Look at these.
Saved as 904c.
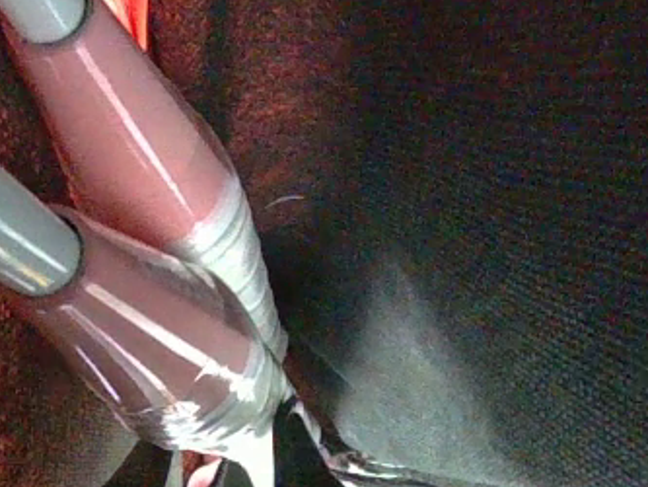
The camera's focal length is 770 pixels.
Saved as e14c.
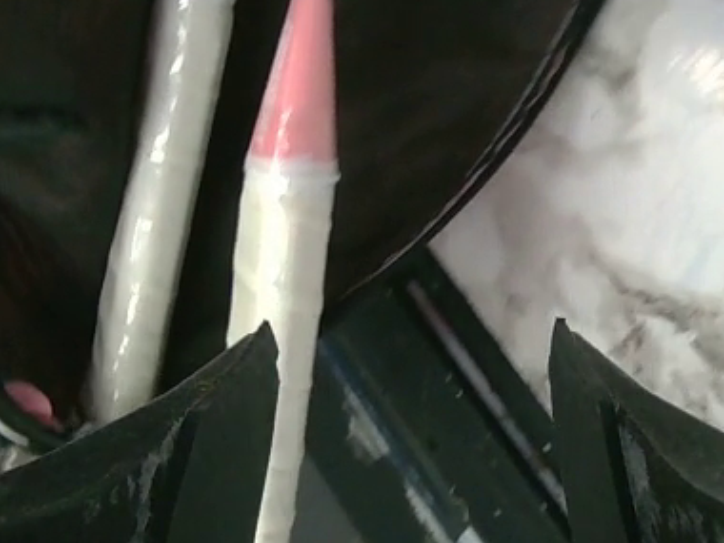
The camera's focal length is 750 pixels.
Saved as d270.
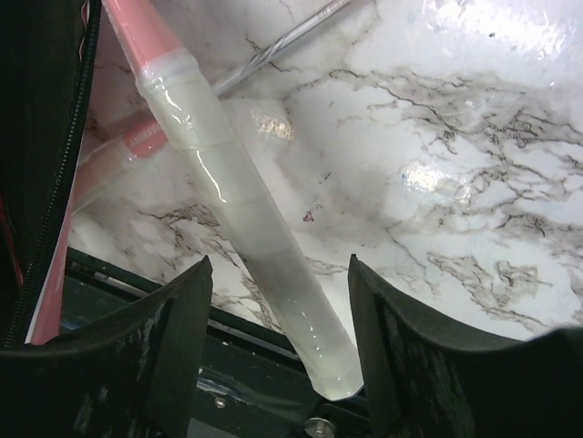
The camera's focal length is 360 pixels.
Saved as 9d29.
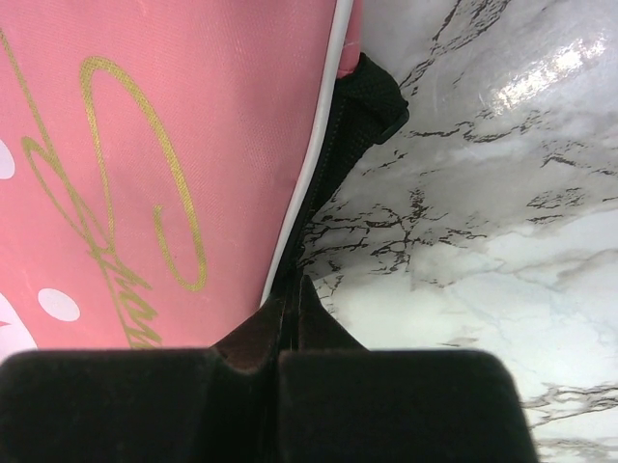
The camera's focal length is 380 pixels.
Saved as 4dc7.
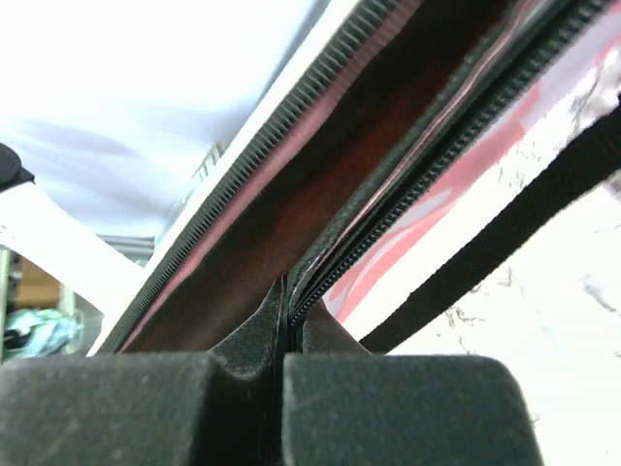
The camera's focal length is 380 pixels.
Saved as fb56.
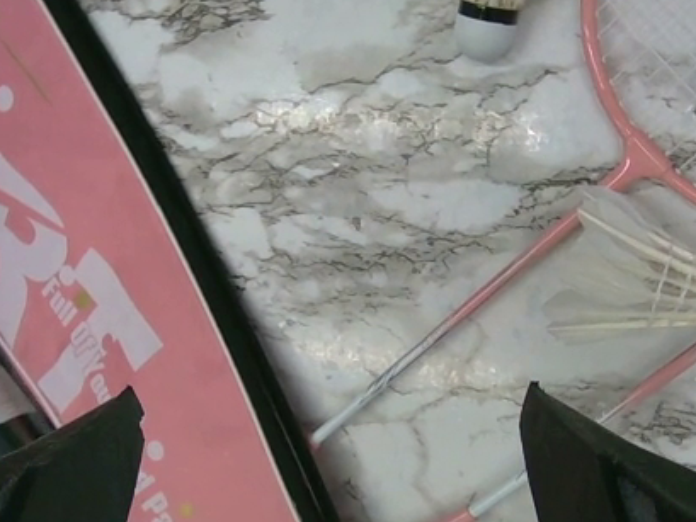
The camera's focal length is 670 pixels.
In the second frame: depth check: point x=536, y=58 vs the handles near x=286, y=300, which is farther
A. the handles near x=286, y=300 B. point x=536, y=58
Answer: B.
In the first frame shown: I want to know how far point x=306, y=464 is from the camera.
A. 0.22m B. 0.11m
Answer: B.
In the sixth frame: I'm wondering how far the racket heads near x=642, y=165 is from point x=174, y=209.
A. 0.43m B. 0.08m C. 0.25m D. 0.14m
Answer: C.
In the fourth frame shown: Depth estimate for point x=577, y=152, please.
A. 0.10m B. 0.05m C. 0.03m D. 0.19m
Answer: A.
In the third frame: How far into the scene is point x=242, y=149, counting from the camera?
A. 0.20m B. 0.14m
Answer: B.
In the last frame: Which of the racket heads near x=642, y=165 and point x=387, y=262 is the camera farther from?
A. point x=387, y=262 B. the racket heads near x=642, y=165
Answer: A.
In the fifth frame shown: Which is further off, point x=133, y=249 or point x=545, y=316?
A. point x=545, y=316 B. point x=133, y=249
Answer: B.
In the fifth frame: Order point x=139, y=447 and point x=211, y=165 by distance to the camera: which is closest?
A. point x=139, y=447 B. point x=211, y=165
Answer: A.
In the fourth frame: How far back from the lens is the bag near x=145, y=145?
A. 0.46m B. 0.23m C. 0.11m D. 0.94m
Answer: C.
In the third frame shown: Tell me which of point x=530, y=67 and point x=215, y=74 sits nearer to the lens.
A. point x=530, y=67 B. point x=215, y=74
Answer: A.
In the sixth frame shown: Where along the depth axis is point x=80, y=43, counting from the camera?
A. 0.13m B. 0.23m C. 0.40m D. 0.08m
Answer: C.
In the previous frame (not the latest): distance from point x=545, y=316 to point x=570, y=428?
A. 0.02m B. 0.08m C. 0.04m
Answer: B.
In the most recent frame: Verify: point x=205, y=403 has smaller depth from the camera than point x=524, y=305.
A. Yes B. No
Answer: B.
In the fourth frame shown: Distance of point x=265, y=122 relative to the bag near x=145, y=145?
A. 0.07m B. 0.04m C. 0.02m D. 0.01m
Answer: B.
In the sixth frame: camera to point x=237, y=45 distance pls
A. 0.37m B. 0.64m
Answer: A.
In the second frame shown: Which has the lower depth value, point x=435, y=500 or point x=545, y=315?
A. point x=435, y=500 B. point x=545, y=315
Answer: B.
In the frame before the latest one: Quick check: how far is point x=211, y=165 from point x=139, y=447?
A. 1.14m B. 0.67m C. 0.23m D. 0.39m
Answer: B.
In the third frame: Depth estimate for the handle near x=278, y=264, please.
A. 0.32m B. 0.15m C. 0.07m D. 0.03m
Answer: B.
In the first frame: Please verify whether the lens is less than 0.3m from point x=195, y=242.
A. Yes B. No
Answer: A.
